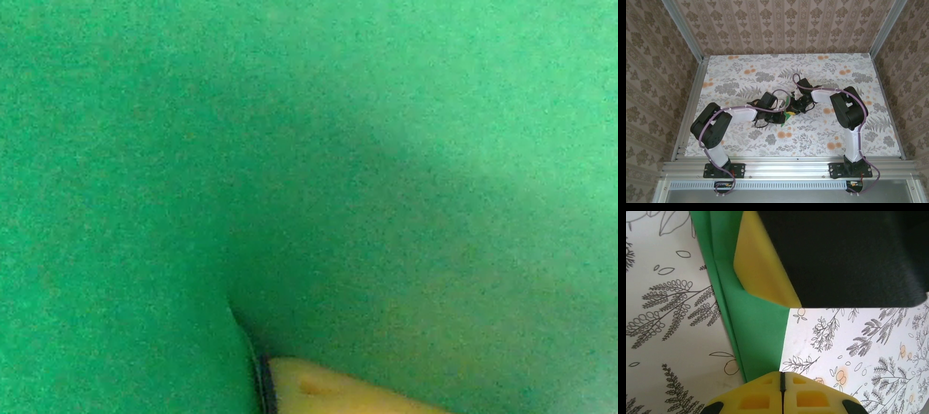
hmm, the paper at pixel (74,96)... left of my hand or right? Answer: left
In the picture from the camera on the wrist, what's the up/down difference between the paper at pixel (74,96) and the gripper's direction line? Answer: 0.054 metres up
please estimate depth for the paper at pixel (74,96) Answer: 0.053 metres
